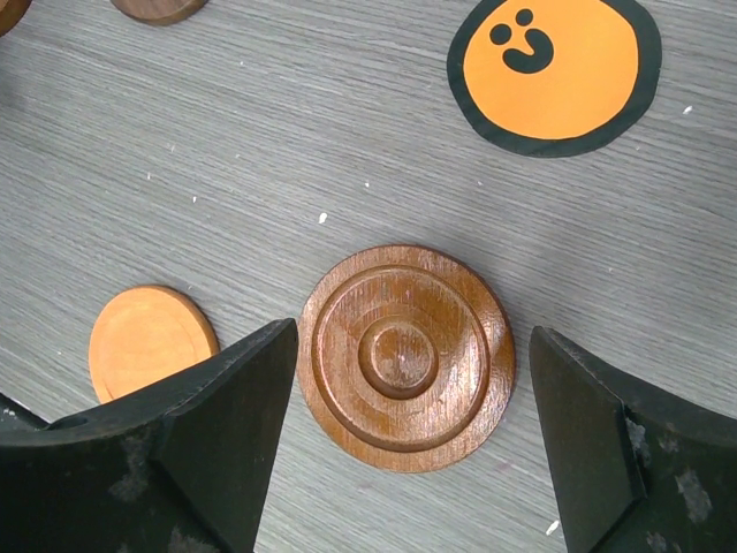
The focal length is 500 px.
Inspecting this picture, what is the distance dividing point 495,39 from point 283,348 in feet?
0.56

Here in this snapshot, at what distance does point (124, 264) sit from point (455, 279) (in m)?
0.20

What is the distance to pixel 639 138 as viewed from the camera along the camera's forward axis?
202 millimetres

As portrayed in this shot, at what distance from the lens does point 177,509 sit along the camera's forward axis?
83 mm

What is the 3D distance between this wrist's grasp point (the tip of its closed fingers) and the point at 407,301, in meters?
0.09

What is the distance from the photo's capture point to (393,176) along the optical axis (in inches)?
9.64

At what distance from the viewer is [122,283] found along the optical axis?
12.29 inches

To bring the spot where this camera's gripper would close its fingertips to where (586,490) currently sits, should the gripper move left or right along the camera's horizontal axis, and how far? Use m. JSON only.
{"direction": "right", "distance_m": 0.031}

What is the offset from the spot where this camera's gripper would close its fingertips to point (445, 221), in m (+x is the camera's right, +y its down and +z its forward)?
(0.025, -0.044, 0.087)

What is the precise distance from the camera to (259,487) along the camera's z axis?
123mm

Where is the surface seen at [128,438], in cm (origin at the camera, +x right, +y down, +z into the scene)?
(-3.2, 2.2, 7.0)

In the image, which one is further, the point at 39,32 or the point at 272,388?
the point at 39,32

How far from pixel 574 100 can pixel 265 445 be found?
0.18m

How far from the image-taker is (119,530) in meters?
0.07

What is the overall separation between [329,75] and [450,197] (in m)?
0.09

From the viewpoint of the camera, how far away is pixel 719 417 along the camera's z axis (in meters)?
0.07

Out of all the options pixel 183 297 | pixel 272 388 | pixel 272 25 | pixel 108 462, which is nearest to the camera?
pixel 108 462

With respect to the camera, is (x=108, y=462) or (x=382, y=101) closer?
(x=108, y=462)

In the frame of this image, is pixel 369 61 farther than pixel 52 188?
No

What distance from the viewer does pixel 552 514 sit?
8.76 inches

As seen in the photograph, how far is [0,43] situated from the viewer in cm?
34.1

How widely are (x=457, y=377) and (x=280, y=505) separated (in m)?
0.13

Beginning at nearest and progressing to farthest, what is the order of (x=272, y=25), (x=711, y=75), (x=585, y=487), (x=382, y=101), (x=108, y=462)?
(x=108, y=462) → (x=585, y=487) → (x=711, y=75) → (x=382, y=101) → (x=272, y=25)

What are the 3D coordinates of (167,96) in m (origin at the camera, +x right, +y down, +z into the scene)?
(-0.113, -0.102, 0.294)

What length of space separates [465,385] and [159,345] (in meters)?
0.18

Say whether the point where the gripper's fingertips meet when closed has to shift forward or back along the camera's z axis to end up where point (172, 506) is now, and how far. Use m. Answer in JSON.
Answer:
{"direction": "back", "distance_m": 0.068}

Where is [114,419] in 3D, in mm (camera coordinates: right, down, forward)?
(-38, 22, 80)
